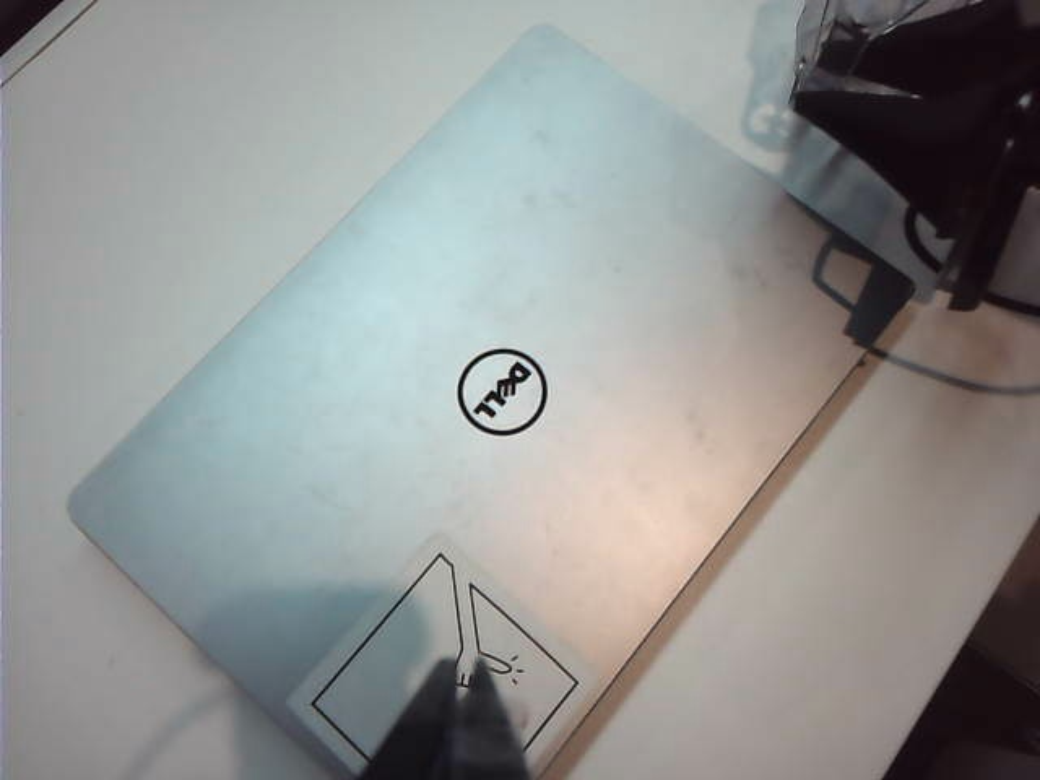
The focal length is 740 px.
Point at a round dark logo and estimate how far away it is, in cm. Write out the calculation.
Location: (504, 390)
Edges: (459, 392), (546, 392)
Apparent span = 546 − 459 = 87 px
True span ≈ 3.9 cm
Depth = focal length × true span ÷ apparent span = 740 × 3.9 ÷ 87 = 33.2 cm
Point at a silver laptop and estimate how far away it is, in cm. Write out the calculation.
Location: (489, 426)
Edges: (248, 691), (752, 169)
Apparent span = √((752 − 248)² + (691 − 169)²) = 726 px
True span ≈ 32.1 cm
Depth = focal length × true span ÷ apparent span = 740 × 32.1 ÷ 726 = 32.7 cm
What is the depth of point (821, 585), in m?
0.325
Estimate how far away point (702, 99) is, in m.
0.388
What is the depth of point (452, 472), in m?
0.320
